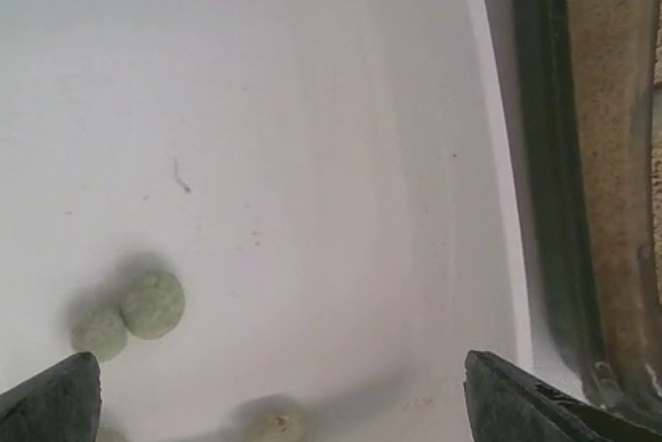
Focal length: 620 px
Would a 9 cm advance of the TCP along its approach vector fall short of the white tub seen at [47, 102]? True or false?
true
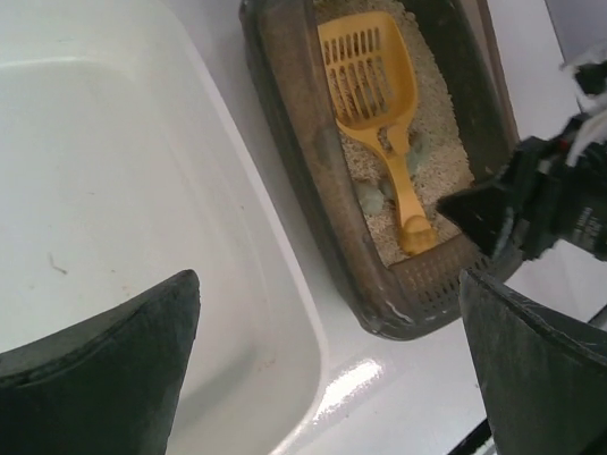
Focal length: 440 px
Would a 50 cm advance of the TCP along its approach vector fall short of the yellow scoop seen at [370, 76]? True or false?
false
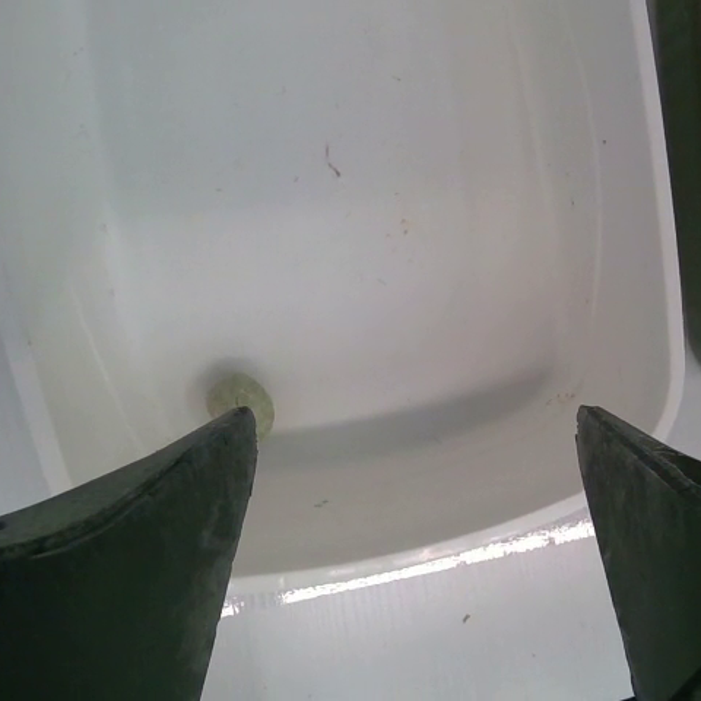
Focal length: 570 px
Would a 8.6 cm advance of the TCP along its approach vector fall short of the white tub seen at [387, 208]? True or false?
true
